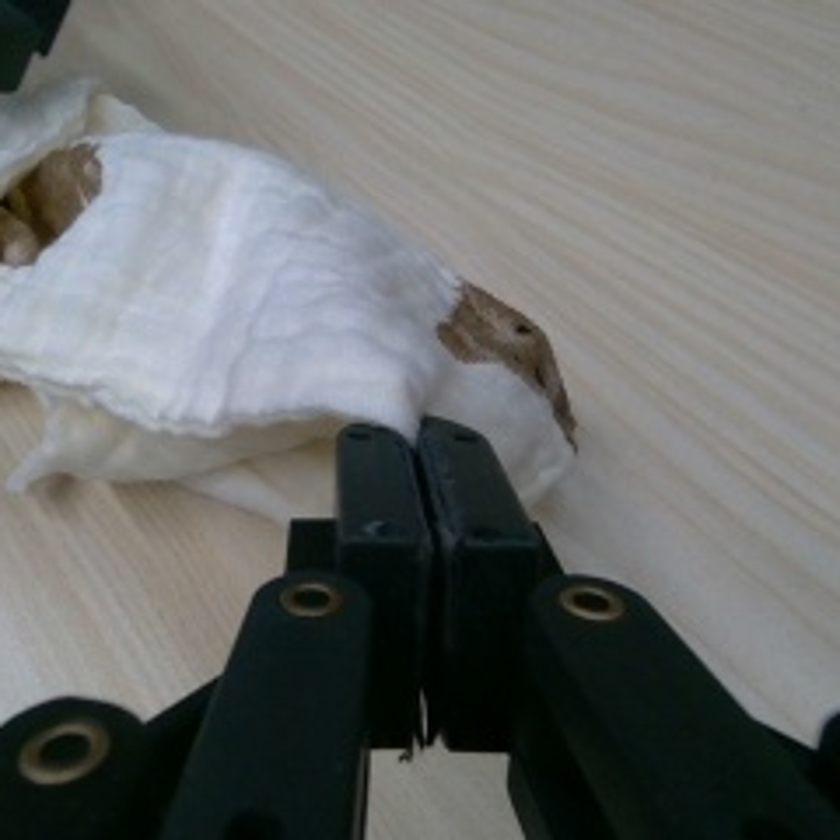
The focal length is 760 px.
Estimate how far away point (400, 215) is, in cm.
22.4
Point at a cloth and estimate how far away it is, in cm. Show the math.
Location: (110, 260)
Edge pixels: (182, 481), (220, 140)
Size in pixels = sqrt((220 - 182)^2 + (481 - 140)^2) = 343 px
True size: about 7.4 cm
Depth = focal length * true size / size in pixels = 760 * 7.4 / 343 = 16.4 cm
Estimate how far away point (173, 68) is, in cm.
27.9
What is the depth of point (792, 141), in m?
0.226
